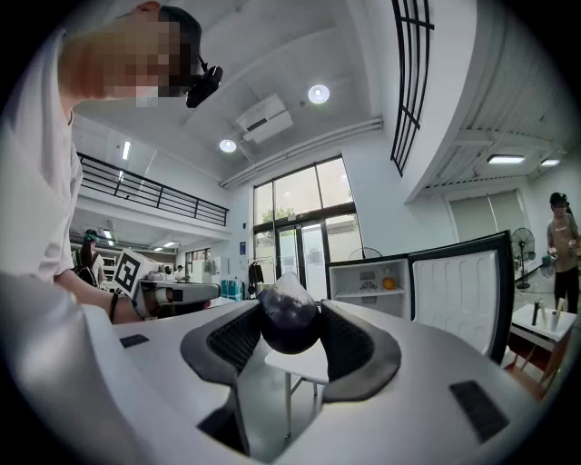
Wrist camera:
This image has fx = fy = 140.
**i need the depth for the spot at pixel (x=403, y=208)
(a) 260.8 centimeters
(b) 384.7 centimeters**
(a) 260.8 centimeters

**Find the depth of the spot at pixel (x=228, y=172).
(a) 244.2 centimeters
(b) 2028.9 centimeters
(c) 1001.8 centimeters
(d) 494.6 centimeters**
(d) 494.6 centimeters

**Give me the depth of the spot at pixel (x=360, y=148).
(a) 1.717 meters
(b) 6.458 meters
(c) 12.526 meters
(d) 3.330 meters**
(d) 3.330 meters

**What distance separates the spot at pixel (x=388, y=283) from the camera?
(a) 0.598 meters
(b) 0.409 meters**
(a) 0.598 meters

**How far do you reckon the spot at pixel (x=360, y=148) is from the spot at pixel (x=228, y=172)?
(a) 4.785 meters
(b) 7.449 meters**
(a) 4.785 meters

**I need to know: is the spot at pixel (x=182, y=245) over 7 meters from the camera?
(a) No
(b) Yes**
(a) No

